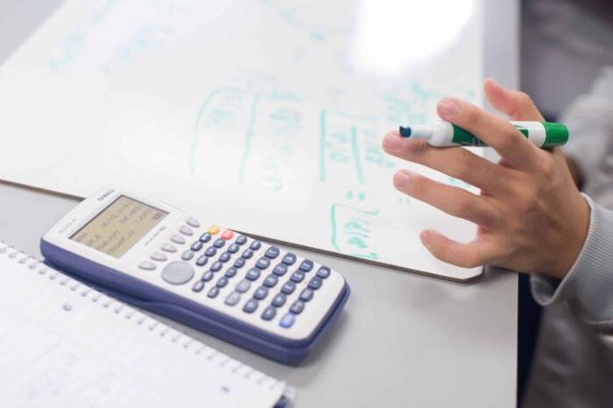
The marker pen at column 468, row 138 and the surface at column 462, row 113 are 0.8 inches apart.
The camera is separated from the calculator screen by 24.1 inches.
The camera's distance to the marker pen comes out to 24.7 inches.
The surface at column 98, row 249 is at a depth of 23.4 inches.
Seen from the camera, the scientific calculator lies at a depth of 23.0 inches.
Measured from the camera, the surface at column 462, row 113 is 24.1 inches away.
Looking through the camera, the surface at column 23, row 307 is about 22.4 inches away.
